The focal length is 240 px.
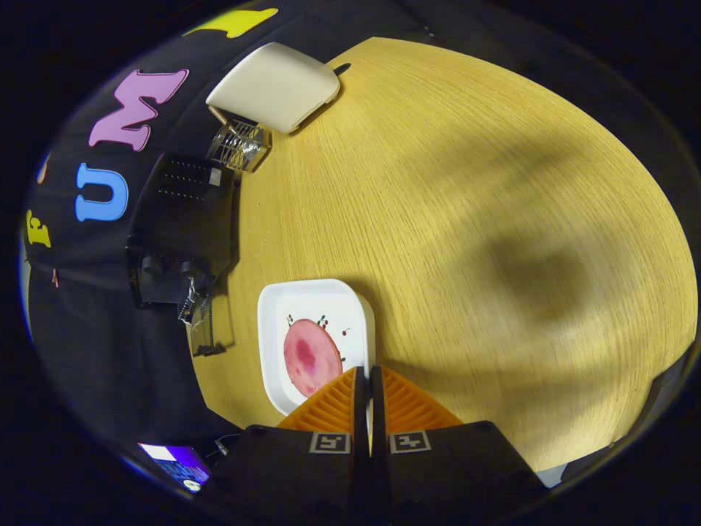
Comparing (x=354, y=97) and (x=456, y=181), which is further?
(x=354, y=97)

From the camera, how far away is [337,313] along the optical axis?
18.4 centimetres

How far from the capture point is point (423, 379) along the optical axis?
14.2 cm

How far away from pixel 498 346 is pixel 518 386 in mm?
35

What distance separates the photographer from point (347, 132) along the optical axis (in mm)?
227

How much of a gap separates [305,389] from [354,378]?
0.100m

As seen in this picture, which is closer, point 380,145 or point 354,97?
point 380,145

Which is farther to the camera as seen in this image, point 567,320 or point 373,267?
point 373,267

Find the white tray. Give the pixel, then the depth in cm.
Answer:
[274,306], 23.7 cm

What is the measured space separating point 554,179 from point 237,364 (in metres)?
0.490

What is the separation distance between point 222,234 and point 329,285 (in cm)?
28.1

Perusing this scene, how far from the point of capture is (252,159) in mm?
368

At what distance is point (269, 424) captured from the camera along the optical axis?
0.918 ft

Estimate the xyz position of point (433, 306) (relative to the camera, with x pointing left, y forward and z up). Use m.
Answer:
(-0.053, 0.146, -0.032)

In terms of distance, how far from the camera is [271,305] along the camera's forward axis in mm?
235

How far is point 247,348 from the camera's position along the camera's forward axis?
323mm

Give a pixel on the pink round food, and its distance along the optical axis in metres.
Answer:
(311, 356), 0.192 metres

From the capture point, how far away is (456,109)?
0.145 metres

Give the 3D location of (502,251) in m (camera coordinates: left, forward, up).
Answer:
(-0.089, 0.120, 0.009)
